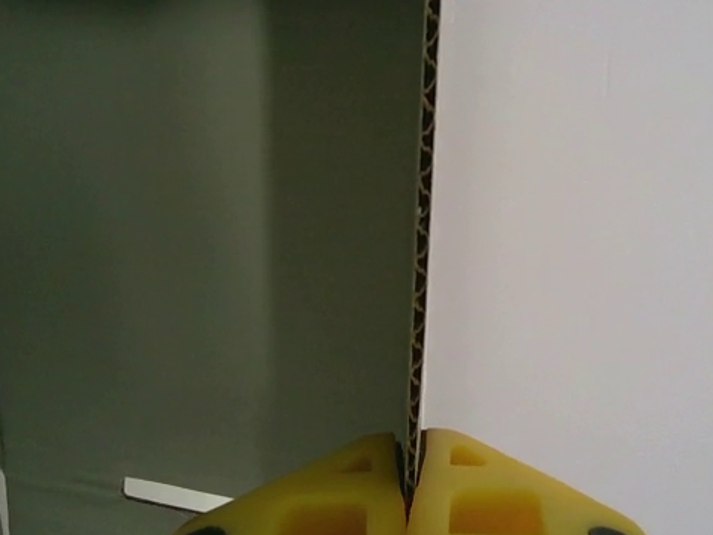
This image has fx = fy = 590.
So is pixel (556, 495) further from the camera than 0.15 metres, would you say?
no
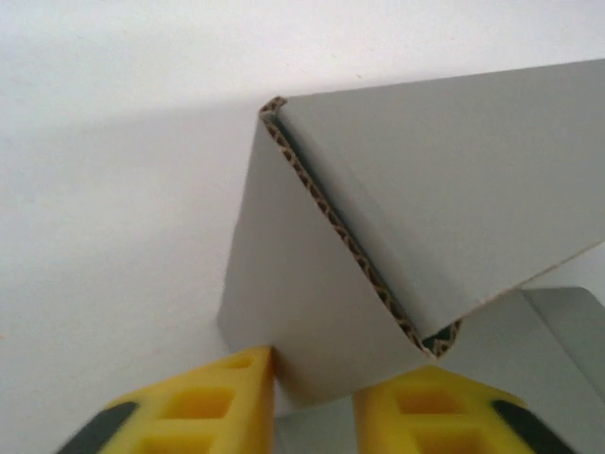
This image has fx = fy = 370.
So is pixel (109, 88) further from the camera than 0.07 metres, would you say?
yes
